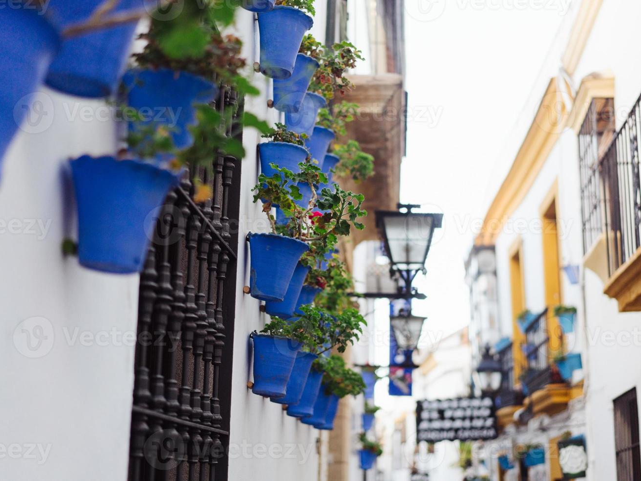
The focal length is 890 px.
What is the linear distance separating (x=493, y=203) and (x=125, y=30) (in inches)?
656

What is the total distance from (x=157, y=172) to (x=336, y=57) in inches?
141

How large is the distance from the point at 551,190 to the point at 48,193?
12195 millimetres

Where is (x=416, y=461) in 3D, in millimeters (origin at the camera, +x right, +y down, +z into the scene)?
(3549, 8180, 33066)

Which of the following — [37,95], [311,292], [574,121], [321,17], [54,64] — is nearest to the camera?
[54,64]

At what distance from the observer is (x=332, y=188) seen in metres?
6.65

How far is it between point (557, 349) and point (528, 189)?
3.85 metres

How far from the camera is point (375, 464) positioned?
838 inches

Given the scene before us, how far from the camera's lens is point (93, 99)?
2026mm

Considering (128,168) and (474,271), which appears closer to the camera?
(128,168)

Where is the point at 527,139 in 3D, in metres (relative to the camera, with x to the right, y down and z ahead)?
(3.38, -1.65, 14.50)

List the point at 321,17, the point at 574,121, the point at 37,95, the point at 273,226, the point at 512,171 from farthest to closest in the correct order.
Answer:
the point at 512,171, the point at 574,121, the point at 321,17, the point at 273,226, the point at 37,95

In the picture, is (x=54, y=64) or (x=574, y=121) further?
(x=574, y=121)

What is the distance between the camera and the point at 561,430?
1271cm

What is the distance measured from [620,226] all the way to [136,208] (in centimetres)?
680

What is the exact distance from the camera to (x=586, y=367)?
35.7 feet

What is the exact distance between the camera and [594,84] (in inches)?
384

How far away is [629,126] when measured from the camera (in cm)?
752

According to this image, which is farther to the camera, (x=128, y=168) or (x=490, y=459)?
(x=490, y=459)

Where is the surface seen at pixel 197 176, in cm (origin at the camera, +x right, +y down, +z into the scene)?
(-52, -27, 379)

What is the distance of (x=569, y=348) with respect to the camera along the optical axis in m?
12.1

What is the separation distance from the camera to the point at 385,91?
7949mm

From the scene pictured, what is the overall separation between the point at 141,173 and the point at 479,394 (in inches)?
713
